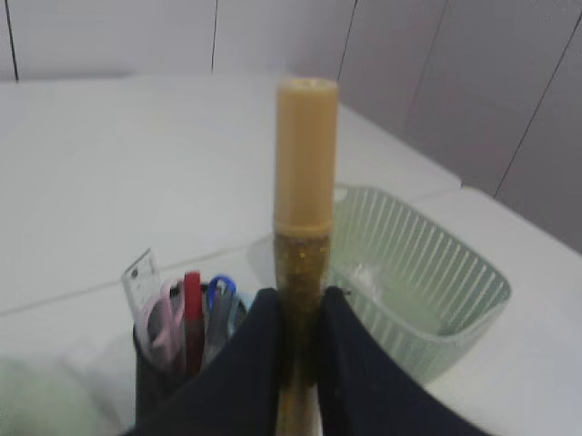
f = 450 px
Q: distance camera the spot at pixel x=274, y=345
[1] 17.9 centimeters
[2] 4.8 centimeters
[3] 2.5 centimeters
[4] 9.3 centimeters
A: [4] 9.3 centimeters
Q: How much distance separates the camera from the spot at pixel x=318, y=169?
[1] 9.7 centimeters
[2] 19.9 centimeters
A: [1] 9.7 centimeters
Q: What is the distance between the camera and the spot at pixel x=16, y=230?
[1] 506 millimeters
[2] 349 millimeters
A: [1] 506 millimeters
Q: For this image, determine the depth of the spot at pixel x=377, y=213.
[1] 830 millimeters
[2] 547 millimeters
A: [2] 547 millimeters
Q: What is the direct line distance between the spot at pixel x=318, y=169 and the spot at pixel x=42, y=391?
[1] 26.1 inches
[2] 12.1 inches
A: [2] 12.1 inches
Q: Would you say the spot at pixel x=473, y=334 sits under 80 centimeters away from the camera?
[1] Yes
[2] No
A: [1] Yes
